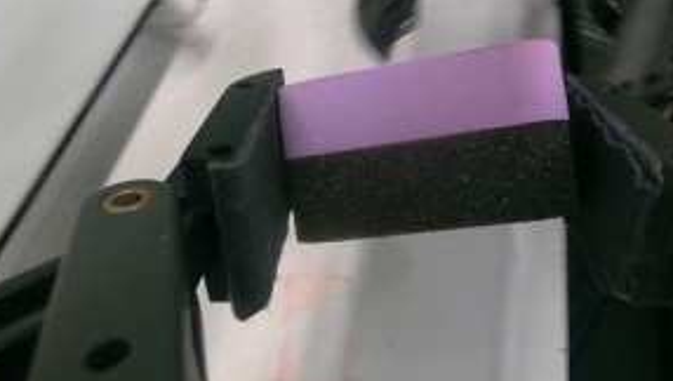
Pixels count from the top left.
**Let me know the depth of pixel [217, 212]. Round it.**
8 centimeters

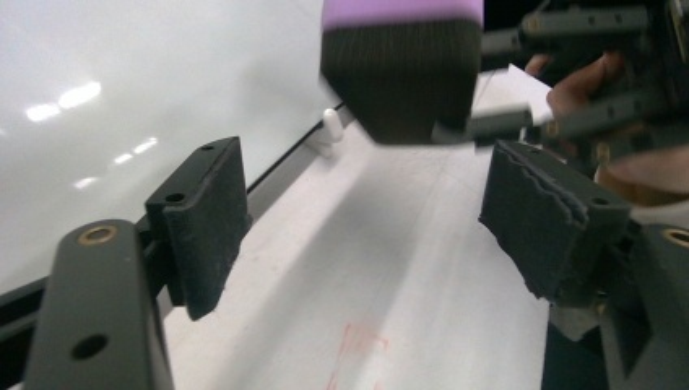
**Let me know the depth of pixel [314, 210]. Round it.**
22 centimeters

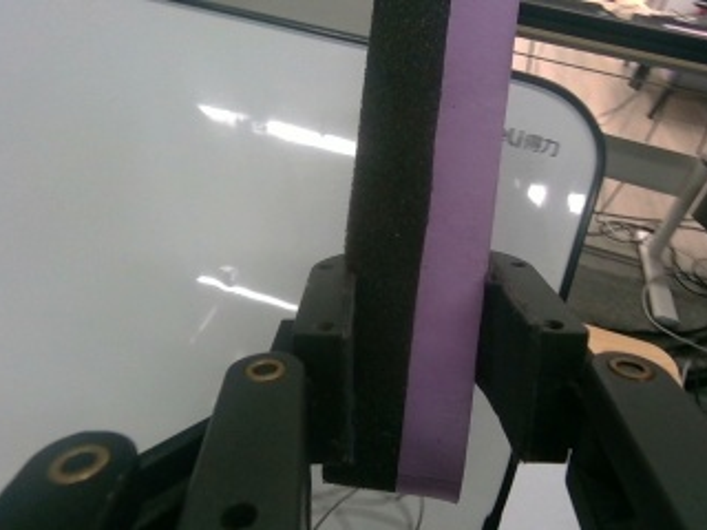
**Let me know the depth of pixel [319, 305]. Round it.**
9 centimeters

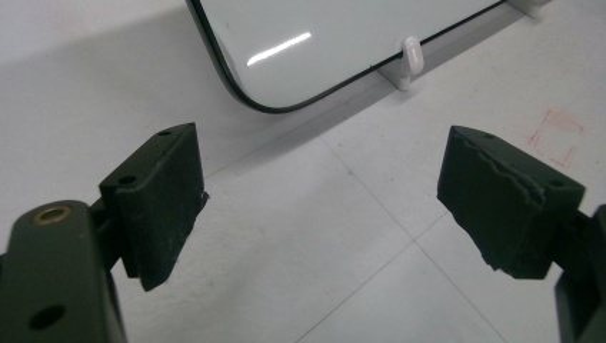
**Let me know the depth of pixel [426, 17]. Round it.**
20 centimeters

